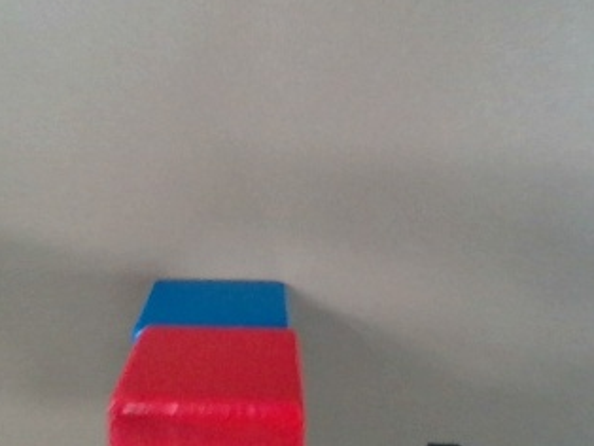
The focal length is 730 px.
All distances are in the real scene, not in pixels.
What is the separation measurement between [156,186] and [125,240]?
0.078ft

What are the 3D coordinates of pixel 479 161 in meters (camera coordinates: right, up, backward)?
(0.066, 0.023, -0.268)

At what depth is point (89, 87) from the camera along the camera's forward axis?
0.834ft

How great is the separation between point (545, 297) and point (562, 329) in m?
0.015

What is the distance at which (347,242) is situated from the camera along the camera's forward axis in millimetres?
273

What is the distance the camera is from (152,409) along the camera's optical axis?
187 millimetres

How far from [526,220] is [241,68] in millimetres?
119

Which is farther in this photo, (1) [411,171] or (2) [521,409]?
(2) [521,409]

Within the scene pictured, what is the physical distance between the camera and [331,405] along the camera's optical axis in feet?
0.951

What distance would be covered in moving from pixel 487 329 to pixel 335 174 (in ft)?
0.278

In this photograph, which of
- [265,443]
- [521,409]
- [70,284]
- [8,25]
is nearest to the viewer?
[265,443]

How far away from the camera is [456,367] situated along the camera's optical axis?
28.9cm

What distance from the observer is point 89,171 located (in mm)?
261

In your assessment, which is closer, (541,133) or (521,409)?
(541,133)

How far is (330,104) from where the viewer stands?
260 mm

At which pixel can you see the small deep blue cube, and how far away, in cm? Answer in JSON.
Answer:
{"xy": [209, 303], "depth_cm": 25.4}

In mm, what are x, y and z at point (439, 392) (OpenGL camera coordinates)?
(56, -66, -291)

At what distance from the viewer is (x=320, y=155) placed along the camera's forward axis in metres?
0.265
